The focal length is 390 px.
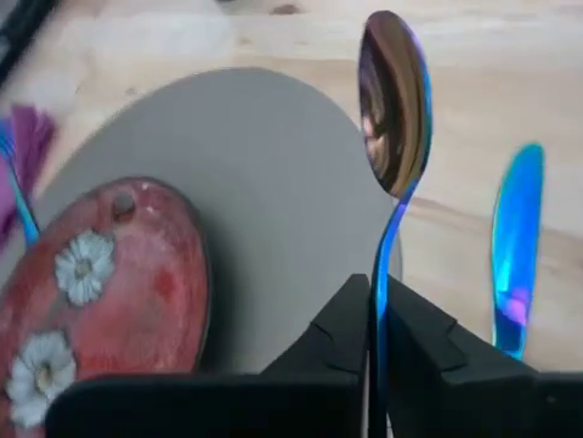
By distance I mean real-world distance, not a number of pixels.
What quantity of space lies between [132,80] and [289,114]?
0.712 feet

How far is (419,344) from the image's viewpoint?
0.209 feet

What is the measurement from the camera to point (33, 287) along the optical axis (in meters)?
0.333

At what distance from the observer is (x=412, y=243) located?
0.211 m

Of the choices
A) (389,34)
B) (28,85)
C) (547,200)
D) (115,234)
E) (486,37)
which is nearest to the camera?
(389,34)

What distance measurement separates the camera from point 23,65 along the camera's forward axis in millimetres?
570

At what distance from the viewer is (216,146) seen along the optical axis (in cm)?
32.1

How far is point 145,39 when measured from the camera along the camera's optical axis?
1.447 ft

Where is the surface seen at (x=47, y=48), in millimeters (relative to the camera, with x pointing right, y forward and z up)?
(-324, 557, 228)

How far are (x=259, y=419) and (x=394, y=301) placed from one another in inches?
2.14

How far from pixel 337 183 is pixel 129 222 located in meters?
0.164

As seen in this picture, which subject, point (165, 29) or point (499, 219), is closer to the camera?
point (499, 219)

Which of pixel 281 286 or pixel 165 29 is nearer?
pixel 281 286

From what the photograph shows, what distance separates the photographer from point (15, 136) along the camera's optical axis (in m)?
0.479

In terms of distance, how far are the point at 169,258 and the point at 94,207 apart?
3.69 inches

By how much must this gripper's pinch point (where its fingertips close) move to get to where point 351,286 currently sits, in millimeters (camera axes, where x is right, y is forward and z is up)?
(-7, -15, 3)

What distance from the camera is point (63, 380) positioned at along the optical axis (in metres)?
0.294

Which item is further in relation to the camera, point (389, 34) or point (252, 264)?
point (252, 264)

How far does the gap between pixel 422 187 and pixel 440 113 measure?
49 mm

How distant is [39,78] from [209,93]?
0.319 metres

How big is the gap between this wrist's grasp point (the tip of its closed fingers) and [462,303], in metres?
0.104

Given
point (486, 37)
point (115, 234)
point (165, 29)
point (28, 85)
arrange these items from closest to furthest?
point (486, 37) → point (115, 234) → point (165, 29) → point (28, 85)

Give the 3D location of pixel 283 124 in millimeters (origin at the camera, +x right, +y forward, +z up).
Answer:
(-5, 293, 69)

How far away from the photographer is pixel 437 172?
0.218 m

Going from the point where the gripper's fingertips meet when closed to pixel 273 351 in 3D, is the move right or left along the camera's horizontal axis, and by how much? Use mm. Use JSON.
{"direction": "left", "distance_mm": 31}

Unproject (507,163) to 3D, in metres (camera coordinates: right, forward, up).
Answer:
(0.115, 0.200, 0.030)

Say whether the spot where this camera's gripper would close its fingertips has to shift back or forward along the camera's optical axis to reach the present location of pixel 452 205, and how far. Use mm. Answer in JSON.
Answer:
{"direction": "forward", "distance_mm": 100}
